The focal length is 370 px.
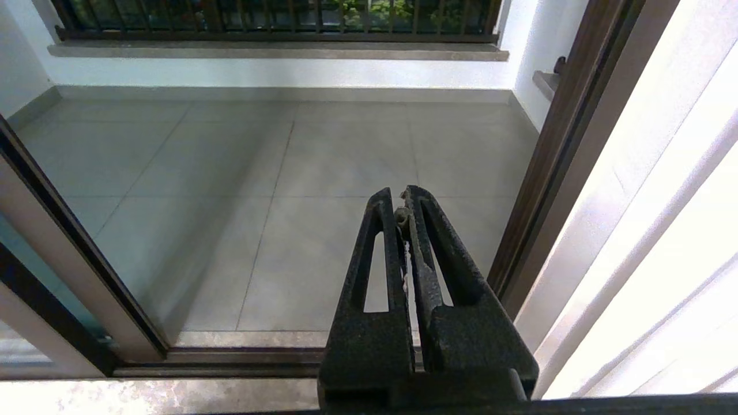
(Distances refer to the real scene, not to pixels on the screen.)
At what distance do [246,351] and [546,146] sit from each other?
86.0 cm

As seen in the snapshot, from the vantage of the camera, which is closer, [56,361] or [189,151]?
[56,361]

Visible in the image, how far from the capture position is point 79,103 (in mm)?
1823

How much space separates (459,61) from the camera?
190.5cm

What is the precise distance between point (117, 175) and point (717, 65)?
5.799 feet

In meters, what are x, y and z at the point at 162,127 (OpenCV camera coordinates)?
(-0.962, -0.375, 1.685)

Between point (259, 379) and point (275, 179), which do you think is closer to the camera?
point (259, 379)

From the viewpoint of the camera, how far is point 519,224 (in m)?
0.746

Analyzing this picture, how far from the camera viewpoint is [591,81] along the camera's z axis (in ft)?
1.644

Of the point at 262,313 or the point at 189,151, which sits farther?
the point at 189,151

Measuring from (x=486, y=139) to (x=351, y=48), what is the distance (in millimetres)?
894

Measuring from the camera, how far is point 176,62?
190.4 centimetres

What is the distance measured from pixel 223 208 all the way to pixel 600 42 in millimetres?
1230

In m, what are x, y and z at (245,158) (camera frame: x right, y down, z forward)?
(-0.526, -0.210, 1.533)

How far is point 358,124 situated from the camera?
5.461 ft

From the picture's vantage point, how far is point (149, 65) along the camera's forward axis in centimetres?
192.2

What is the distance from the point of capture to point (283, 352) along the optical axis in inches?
38.17
